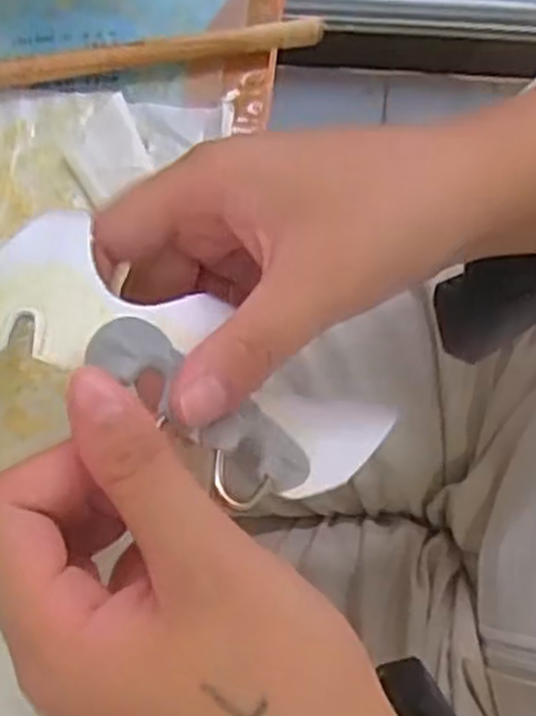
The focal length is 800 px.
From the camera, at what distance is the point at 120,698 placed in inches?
6.53

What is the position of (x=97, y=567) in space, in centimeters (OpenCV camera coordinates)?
(-4.9, 6.1, 22.1)

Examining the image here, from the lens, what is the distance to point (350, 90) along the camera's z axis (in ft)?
4.034

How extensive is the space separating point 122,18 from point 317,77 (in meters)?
0.922

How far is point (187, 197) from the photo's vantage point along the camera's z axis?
23.2cm

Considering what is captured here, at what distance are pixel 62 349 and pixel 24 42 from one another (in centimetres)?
19.5

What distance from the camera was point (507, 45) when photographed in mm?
1204

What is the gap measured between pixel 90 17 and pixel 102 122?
5.4 cm

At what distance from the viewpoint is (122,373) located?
20.2 centimetres

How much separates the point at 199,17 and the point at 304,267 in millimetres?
175

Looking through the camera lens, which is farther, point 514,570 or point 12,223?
point 514,570

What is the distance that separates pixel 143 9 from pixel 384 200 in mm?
173

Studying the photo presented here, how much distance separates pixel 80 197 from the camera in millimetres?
315

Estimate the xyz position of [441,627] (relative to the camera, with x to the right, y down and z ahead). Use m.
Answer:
(0.081, 0.127, 0.367)

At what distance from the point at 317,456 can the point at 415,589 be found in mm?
182

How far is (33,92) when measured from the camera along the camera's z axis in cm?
32.9

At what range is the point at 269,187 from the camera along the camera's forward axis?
0.231 m

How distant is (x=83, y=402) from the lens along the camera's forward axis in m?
0.188

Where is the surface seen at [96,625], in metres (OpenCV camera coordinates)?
(-0.038, 0.060, 0.170)
